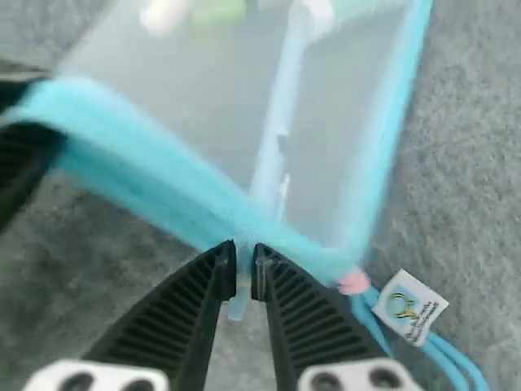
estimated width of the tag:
0.033 meters
